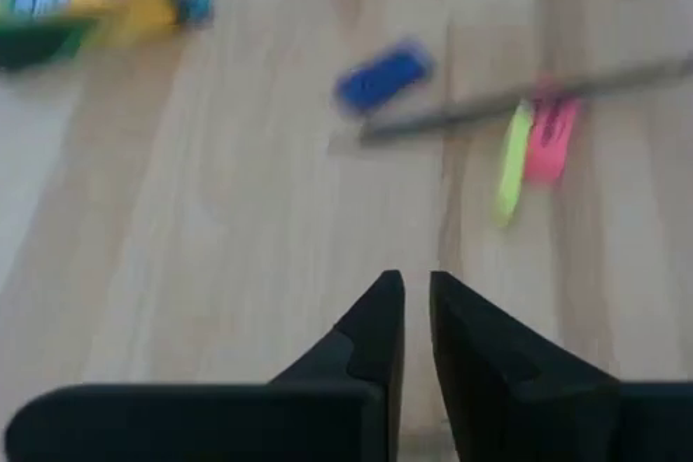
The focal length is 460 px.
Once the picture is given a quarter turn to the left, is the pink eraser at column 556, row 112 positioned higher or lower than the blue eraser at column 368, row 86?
Higher
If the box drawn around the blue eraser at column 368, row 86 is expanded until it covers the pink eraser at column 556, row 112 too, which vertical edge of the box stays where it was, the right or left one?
Left
